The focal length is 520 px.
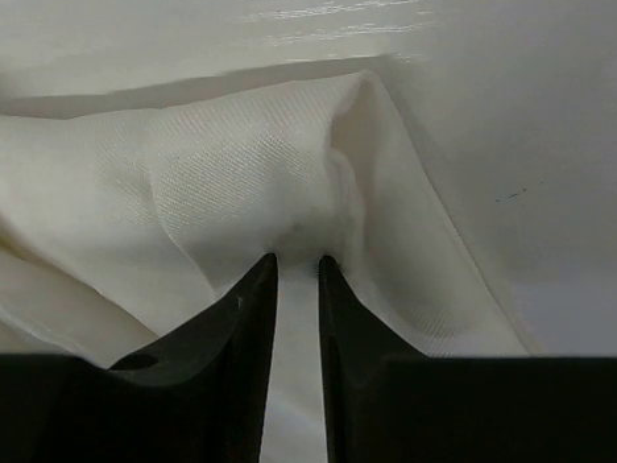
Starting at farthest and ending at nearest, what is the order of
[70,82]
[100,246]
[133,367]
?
[100,246] > [70,82] > [133,367]

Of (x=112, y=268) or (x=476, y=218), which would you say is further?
(x=112, y=268)

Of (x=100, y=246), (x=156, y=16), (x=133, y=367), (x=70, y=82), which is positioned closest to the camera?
(x=133, y=367)

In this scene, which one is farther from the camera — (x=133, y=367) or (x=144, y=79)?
(x=144, y=79)

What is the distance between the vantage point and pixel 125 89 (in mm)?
138

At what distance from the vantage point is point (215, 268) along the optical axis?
0.521 ft

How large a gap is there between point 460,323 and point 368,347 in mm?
60

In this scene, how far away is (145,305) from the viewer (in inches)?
7.49

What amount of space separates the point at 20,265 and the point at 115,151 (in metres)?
0.085

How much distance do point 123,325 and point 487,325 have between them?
13.9 cm

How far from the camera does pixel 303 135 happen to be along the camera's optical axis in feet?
0.376

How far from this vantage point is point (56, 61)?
143mm

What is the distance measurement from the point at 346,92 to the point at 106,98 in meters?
0.075

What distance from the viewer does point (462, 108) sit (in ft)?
0.326

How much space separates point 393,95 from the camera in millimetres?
104

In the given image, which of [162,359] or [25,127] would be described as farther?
[25,127]

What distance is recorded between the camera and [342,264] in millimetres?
140

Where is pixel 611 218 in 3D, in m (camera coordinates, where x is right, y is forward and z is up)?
(0.060, 0.101, 0.003)

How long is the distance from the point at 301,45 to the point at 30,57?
0.089m

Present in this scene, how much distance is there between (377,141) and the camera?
11.1 cm

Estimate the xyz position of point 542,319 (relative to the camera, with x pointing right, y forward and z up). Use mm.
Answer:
(57, 126, -21)

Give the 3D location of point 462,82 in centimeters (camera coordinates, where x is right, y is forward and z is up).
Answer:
(2.9, 9.6, 2.8)

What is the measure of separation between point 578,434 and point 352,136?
8.9cm
